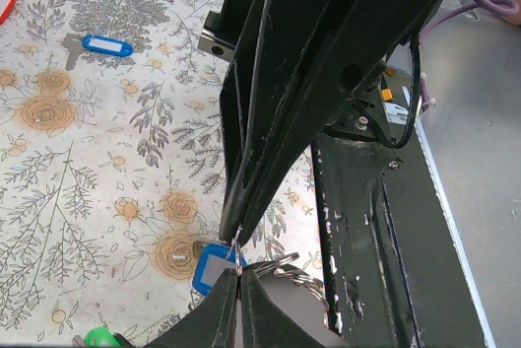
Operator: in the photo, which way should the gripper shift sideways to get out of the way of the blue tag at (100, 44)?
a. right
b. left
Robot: a
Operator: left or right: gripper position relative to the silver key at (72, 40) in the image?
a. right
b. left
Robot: a
